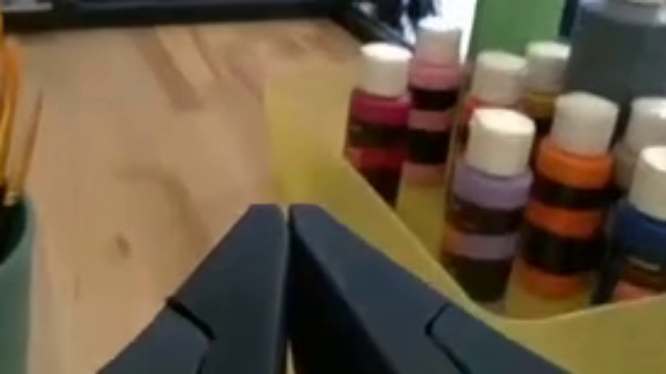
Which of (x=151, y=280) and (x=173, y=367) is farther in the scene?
(x=151, y=280)

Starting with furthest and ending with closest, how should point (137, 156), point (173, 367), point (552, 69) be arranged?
point (137, 156), point (552, 69), point (173, 367)

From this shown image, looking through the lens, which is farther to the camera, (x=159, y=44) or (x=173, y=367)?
(x=159, y=44)

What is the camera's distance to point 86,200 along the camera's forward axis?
0.453m

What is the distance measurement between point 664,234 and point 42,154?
35.6 centimetres

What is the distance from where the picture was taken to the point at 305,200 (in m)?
0.450

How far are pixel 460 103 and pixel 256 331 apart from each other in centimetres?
42.8

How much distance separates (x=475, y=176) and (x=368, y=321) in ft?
1.076

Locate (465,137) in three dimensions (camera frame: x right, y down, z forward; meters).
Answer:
(0.069, -0.027, 0.434)

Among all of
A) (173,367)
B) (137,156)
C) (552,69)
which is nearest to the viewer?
(173,367)

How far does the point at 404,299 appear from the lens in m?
0.078

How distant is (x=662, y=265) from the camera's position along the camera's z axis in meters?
0.345

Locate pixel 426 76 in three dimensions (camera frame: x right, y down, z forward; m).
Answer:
(0.054, -0.066, 0.479)

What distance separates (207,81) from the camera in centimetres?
63.4

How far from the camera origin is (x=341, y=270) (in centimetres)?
8.5

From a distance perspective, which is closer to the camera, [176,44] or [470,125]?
[470,125]

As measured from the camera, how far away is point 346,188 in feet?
1.246

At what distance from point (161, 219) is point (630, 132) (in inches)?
9.65

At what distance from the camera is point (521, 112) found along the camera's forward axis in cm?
44.3

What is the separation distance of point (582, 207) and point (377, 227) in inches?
4.12

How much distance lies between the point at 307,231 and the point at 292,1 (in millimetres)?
730

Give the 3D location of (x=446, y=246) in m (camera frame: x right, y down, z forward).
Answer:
(0.056, 0.029, 0.421)

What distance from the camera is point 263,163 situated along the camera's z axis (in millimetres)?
517
